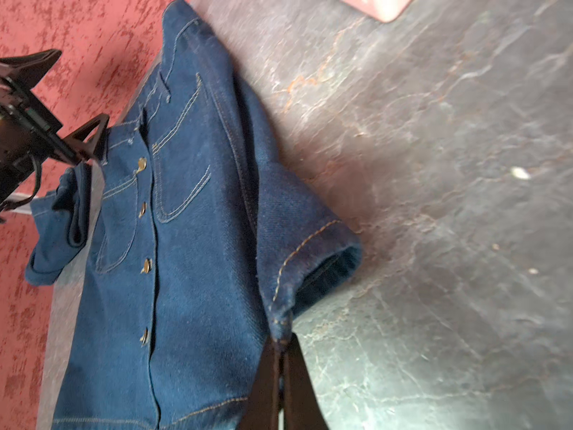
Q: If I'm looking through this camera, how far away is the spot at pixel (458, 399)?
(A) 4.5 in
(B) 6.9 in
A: A
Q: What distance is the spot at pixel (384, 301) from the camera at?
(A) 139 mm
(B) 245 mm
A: A
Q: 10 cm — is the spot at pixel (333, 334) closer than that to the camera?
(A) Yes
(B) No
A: B
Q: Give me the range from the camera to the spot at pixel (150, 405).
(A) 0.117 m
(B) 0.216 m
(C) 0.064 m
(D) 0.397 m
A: B
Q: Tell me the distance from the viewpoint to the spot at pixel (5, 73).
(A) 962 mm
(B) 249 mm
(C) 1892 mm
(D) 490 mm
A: B
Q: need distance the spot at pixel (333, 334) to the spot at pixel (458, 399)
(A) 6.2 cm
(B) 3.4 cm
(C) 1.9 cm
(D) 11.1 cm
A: A
